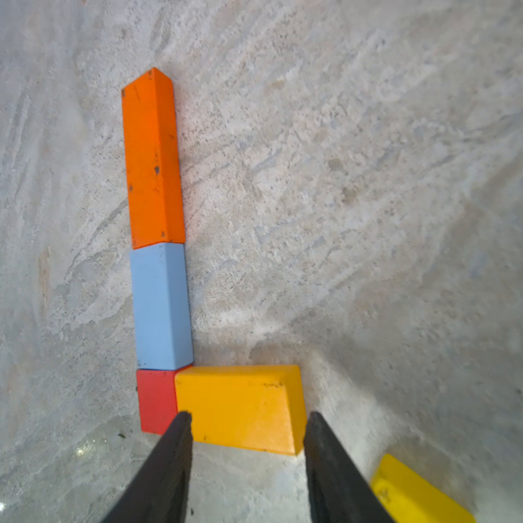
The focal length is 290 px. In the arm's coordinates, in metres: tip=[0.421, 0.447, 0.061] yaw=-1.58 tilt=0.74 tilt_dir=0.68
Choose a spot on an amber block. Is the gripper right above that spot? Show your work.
Amber block: pixel (240, 408)
Where the gripper would land: (281, 405)
Gap right in the image ≈ -0.019 m
Gap up in the image ≈ -0.005 m
Image right, in the arm's axes = (cos(yaw), sin(yaw)) = (cos(-1.58), sin(-1.58)) = (-0.009, -1.000)
Image up, in the arm's axes = (-sin(yaw), cos(yaw)) = (1.000, -0.009)
Move = gap right × image right + gap up × image up = -0.019 × (-0.009, -1.000) + (-0.005) × (1.000, -0.009) = (-0.005, 0.019) m
New position = tip + move = (0.421, 0.447) + (-0.005, 0.019) = (0.416, 0.466) m
Length of the move = √((-0.005)² + 0.019²) = 0.01965 m
Lined up (within 0.02 m)? 0.01965 < 0.02, so yes
